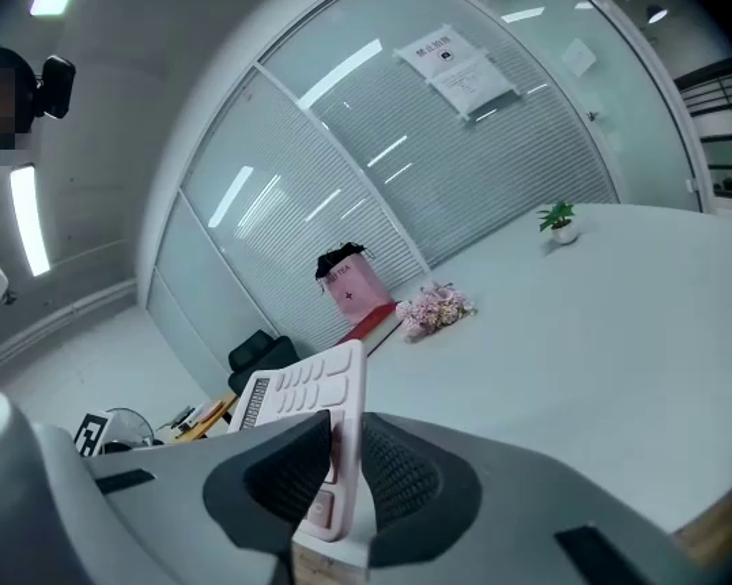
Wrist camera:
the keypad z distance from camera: 11.9 centimeters
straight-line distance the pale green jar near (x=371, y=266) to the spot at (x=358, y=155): not in frame
